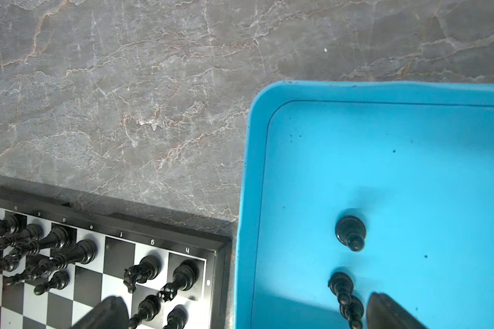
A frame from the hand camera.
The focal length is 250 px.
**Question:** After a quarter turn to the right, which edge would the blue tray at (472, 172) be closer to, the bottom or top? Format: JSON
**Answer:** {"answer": "bottom"}

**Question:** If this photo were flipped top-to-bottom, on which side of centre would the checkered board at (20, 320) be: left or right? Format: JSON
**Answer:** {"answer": "left"}

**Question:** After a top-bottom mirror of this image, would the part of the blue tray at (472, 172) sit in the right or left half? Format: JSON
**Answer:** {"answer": "right"}

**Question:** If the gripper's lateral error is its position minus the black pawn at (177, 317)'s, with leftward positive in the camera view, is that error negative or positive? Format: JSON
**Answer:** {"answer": "negative"}

